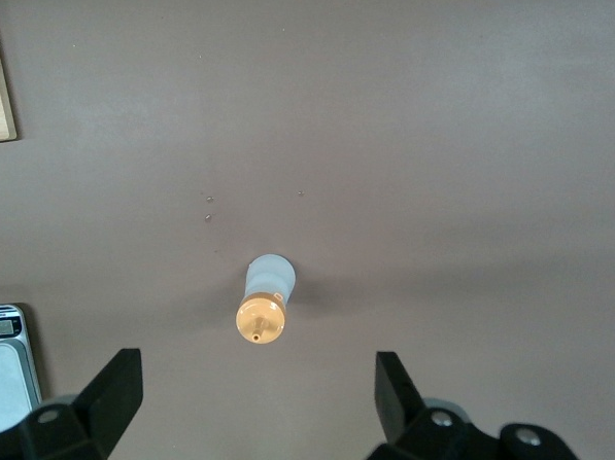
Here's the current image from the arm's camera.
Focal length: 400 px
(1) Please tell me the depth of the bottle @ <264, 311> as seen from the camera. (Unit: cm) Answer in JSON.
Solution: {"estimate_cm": 42}
